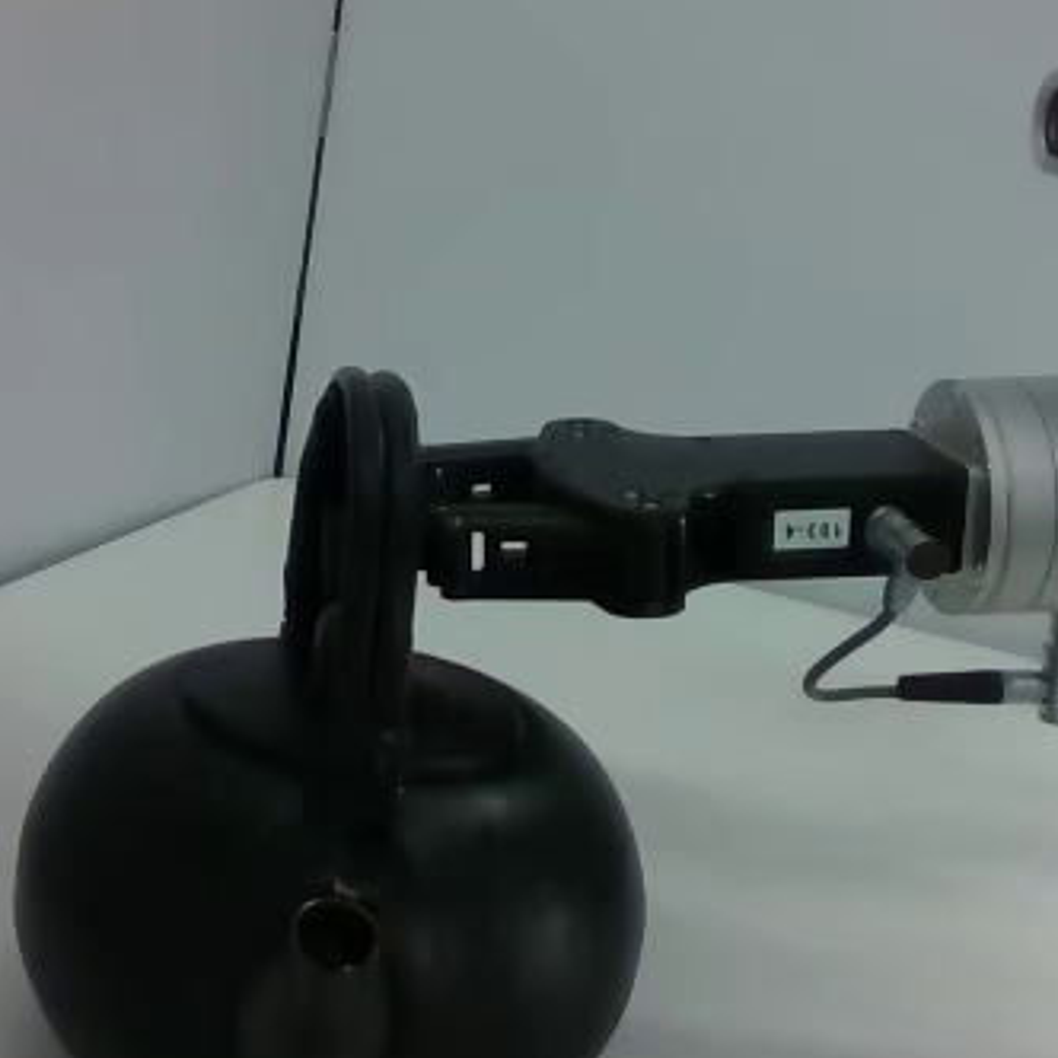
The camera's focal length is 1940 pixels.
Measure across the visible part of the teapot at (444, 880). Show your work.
True size: about 12.1 cm
Edge pixels: (157, 665), (621, 1013)
Apparent size = sqrt((621 - 157)^2 + (1013 - 665)^2) = 580 px
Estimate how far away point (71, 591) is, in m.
0.729
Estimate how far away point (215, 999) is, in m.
0.367
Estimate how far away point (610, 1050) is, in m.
0.463
